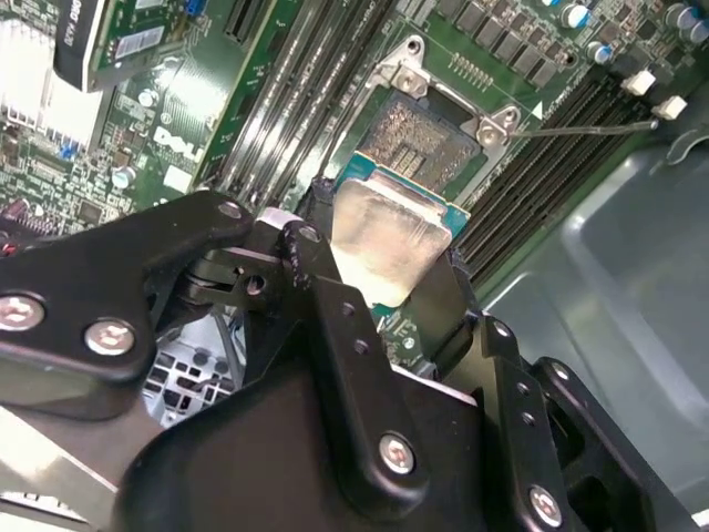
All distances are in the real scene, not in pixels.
As the crow flies, point <694, 427> to point <269, 343> is 0.14 m.
Of point <143, 314> and point <158, 57>, the one with the larger depth is point <158, 57>.
distance from point <143, 314> to point <271, 348> is roughly 0.03 m
